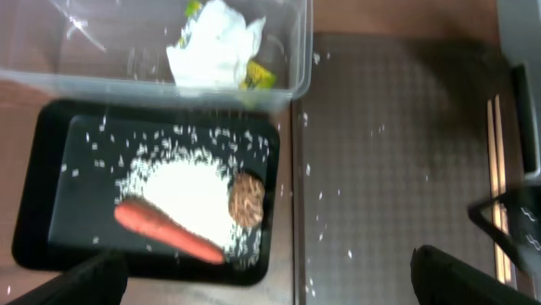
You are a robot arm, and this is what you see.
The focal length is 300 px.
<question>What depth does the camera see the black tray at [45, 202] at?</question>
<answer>In this image, the depth of the black tray at [45, 202] is roughly 345 mm.</answer>
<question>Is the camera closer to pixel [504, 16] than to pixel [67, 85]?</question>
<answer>No</answer>
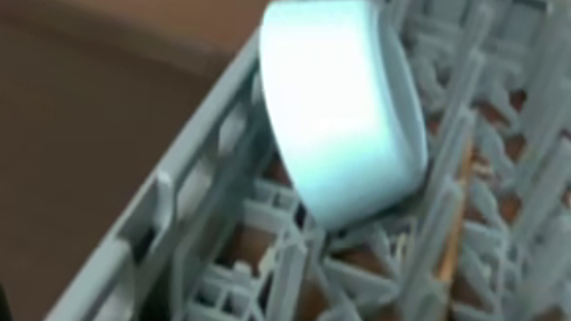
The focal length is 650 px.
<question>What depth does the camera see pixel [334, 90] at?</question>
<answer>In this image, the depth of pixel [334, 90] is roughly 269 mm.</answer>
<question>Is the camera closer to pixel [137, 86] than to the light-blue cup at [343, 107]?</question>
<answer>No</answer>
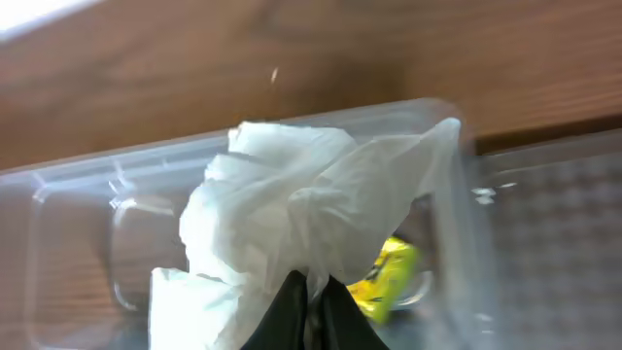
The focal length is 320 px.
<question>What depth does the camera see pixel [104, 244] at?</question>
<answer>In this image, the depth of pixel [104, 244] is roughly 306 mm.</answer>
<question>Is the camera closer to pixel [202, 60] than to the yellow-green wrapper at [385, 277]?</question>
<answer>No</answer>
